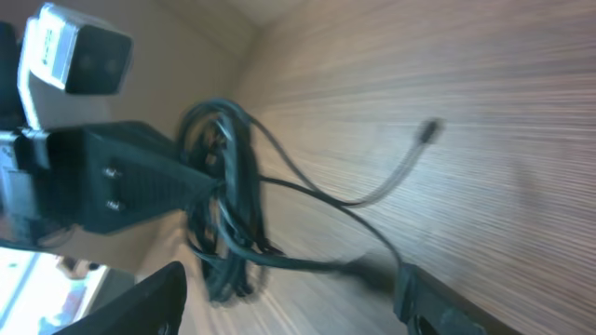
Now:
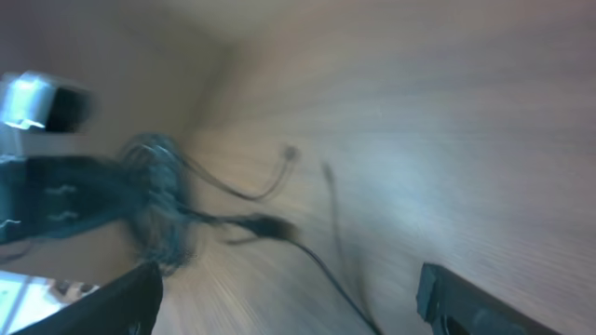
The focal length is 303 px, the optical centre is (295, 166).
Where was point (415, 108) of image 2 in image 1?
[527, 106]
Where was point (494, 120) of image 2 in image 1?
out of view
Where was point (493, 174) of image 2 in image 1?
out of view
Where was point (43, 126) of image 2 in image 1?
moved
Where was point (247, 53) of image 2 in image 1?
[293, 37]
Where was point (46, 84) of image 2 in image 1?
moved
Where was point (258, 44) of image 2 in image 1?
[308, 28]
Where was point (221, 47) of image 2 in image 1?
[261, 31]
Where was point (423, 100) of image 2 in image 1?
[538, 96]
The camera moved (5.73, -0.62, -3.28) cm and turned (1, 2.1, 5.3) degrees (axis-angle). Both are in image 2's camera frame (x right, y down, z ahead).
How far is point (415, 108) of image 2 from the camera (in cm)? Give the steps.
Same point in image 1: (527, 106)
Lens distortion: small
With the camera's turn undone = (527, 106) rotated by (-1, -2.1, -5.3) degrees = (503, 93)
Shift in x = 503 − 415 = 88 px
Pixels from centre = 503 − 295 = 208 px
Depth = (focal length × move right − pixels from centre × move ahead) / shift = (303 × 5.73 − 208 × (-3.28)) / 88 = (1736.19 − (-682.24)) / 88 = 2418.43 / 88 = 27.5 cm
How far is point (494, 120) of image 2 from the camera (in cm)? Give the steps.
Same point in image 1: out of view, so can't triangulate
Estimated depth ≈ 21.3 cm
